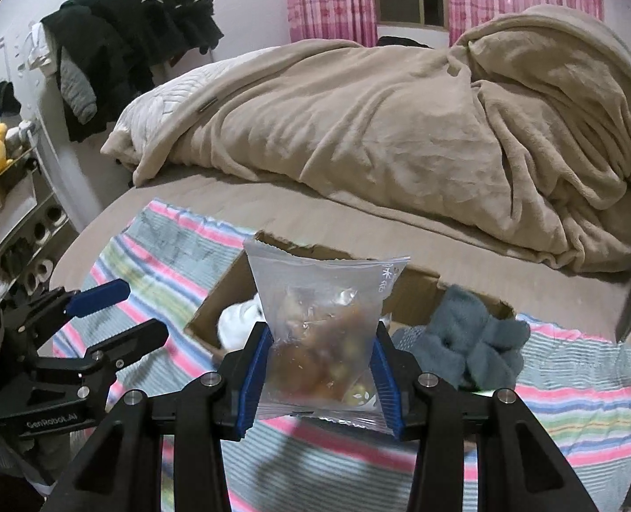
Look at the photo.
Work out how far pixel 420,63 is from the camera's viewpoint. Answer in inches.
17.1
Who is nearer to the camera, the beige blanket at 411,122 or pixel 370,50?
beige blanket at 411,122
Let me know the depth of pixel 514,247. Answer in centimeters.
33.2
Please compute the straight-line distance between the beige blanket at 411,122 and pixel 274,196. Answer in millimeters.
261
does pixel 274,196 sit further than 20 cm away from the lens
Yes.
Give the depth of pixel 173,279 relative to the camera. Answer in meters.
0.337
